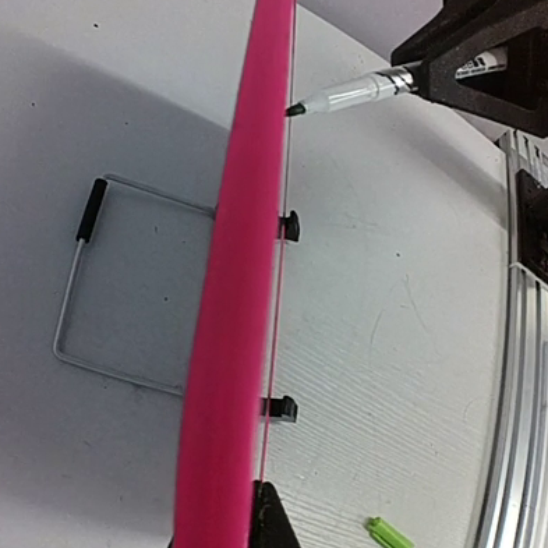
### If the photo is rotated 90 degrees clockwise, which ends up farther left: the pink bar or the small green marker cap at (396, 544)? Return JSON.
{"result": "the small green marker cap"}

### Trimming the image upward from its lower edge, which of the small green marker cap at (396, 544) or the pink bar is the first to be trimmed off? Return JSON.
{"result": "the small green marker cap"}

### If a robot cleared objects in order of distance from the camera, nearest first, would the small green marker cap at (396, 544) be cleared before the pink bar? Return JSON.
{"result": "no"}

### Which appears later when sweeping across the photo from right to left, the small green marker cap at (396, 544) or the pink bar? Return JSON.
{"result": "the pink bar"}

### In Hebrew reading order, which of the pink bar or the small green marker cap at (396, 544) would be read last? Return JSON.
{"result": "the pink bar"}

